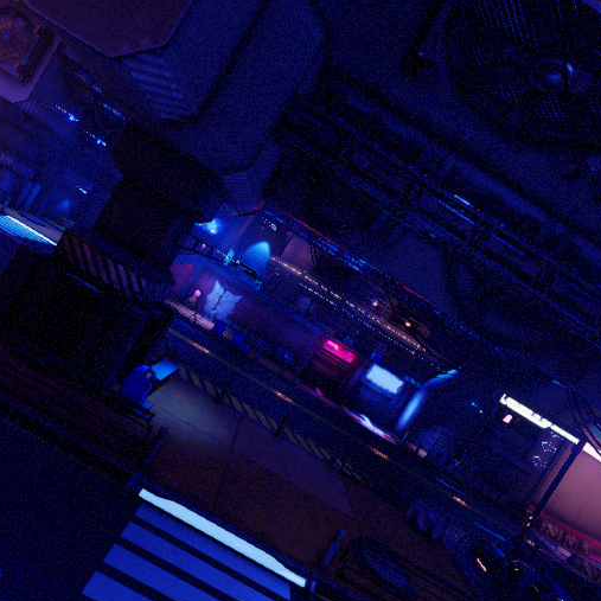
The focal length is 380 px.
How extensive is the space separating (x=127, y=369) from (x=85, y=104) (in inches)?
1131

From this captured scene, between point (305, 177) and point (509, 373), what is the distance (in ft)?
39.0

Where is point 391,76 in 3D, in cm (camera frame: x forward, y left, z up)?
(1195, -274, 673)

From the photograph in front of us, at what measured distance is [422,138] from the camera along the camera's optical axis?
13518 millimetres

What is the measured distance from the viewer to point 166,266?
1375 cm

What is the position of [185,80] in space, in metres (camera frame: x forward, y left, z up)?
(8.59, 2.54, 4.81)

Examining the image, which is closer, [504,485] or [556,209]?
[556,209]

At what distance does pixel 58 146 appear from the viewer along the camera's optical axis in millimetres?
36069

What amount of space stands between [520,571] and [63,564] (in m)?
15.2

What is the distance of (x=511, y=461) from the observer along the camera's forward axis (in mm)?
31209

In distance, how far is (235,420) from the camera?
49.8ft

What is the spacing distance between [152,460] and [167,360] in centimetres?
597

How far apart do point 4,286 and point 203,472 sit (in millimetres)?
7820

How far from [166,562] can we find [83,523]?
5.59 feet

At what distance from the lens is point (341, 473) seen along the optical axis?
16368 mm

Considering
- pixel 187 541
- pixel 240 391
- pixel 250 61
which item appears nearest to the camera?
pixel 187 541

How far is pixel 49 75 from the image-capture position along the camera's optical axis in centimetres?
2822

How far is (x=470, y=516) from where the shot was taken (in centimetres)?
2274

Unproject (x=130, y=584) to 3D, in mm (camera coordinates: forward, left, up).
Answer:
(6052, 2853, -4790)

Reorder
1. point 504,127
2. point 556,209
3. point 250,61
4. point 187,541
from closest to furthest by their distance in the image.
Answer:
point 187,541 < point 504,127 < point 250,61 < point 556,209

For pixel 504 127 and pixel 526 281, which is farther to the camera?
pixel 526 281

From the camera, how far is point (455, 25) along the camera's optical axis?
7958mm

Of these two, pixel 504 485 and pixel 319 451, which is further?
pixel 504 485
